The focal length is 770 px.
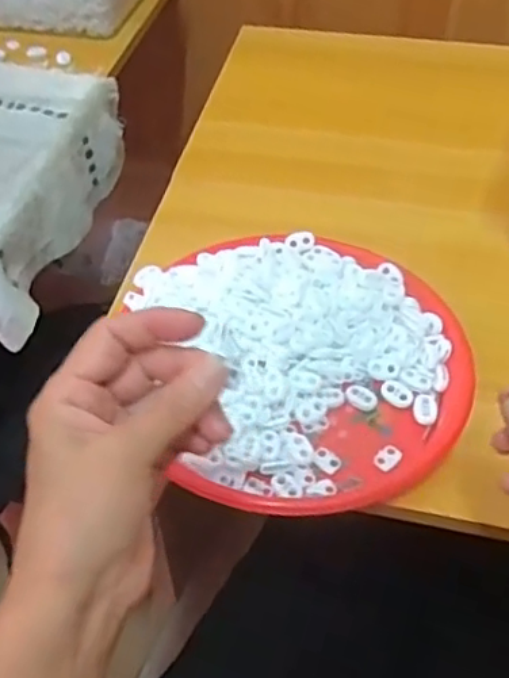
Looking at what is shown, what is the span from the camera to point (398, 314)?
551mm

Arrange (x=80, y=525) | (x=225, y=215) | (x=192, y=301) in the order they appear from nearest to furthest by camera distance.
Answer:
(x=80, y=525) → (x=192, y=301) → (x=225, y=215)

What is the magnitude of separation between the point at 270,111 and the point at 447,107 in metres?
0.16

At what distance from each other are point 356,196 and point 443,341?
20.8 centimetres

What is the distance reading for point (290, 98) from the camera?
73.1cm

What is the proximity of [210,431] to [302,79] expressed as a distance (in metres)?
0.51

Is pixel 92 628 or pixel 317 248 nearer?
pixel 92 628

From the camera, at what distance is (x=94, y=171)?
2.584 feet

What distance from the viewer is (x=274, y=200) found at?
688 millimetres

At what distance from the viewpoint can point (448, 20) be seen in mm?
1008

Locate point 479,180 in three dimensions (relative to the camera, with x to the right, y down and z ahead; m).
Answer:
(0.194, -0.137, 0.688)

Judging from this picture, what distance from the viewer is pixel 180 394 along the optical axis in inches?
12.27

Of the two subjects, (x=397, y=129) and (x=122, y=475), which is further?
(x=397, y=129)

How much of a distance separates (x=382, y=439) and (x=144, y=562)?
0.23m

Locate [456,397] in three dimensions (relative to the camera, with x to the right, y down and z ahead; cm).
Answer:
(13.1, 3.8, 51.3)

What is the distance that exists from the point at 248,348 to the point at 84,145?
354 mm

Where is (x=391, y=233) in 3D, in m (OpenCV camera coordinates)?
(0.116, -0.089, 0.669)

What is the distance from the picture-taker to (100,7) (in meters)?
0.82

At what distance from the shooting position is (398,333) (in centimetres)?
54.4

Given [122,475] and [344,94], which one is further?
[344,94]

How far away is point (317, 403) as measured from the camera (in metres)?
0.52

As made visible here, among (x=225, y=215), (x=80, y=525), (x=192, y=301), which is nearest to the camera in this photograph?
(x=80, y=525)

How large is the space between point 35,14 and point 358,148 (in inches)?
16.06
